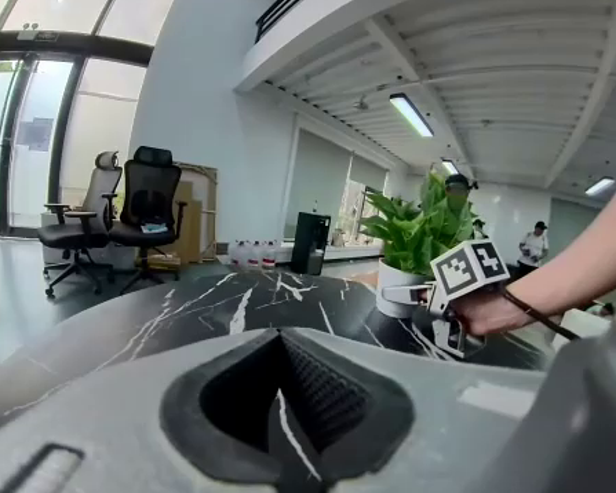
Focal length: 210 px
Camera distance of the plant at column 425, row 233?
0.36 metres
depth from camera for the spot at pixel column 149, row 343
0.20 metres
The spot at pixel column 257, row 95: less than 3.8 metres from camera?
yep
